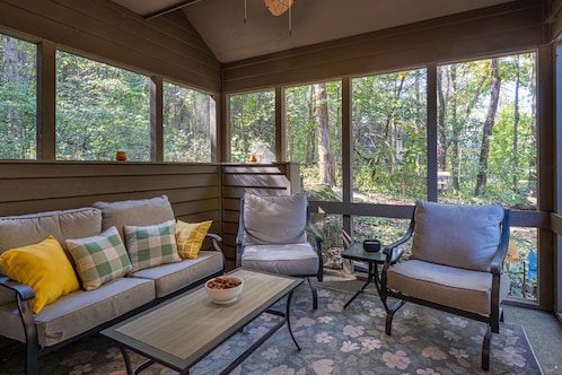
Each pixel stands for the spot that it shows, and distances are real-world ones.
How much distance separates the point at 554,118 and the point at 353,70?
190 cm

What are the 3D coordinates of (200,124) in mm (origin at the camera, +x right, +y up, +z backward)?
(-1068, 845, -4100)

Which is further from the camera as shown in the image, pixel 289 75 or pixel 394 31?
pixel 289 75

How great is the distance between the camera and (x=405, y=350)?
2.11 meters

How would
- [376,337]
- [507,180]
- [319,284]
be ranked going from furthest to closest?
1. [319,284]
2. [507,180]
3. [376,337]

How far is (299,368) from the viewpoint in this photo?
1969 mm

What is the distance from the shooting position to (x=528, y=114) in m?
2.61

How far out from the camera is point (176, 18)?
3644 mm

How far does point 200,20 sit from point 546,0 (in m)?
3.56

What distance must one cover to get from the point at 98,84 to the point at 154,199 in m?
1.22

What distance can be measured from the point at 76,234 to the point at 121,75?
1.72 metres

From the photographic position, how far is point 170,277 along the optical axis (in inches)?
96.2

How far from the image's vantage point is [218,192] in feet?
13.9

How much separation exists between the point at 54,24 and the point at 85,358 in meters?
2.64

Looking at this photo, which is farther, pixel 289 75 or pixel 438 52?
pixel 289 75

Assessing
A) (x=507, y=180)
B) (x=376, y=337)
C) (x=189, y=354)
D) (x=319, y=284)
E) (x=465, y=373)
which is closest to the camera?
(x=189, y=354)

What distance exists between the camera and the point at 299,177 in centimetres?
380

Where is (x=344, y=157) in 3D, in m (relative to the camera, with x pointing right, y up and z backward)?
(0.75, 0.35, -3.49)

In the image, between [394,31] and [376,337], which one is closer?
[376,337]

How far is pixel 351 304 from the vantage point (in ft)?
9.31

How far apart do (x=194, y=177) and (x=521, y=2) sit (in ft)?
12.5

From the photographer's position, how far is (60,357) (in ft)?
7.27

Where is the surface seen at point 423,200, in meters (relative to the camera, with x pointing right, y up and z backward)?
(1.45, -0.13, -3.00)
